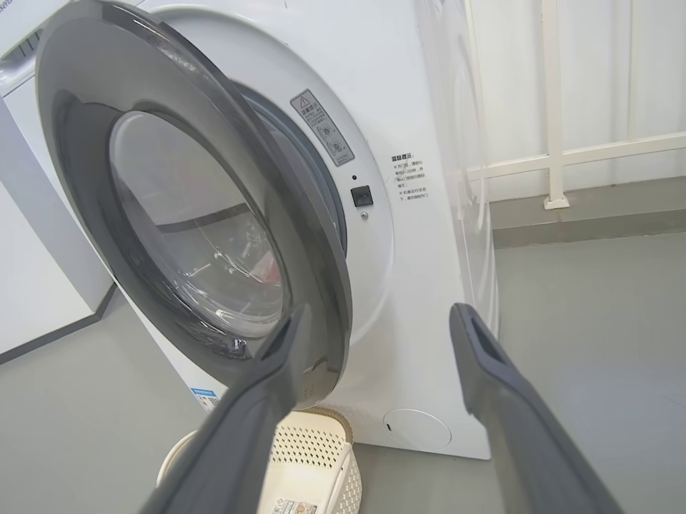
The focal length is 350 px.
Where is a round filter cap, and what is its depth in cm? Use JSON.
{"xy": [416, 429], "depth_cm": 51.2}
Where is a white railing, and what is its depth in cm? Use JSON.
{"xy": [554, 142], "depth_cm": 91.4}
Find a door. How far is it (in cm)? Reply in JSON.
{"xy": [91, 142], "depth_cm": 40.5}
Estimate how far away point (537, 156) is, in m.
0.955
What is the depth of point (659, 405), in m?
0.517
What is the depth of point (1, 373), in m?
1.249
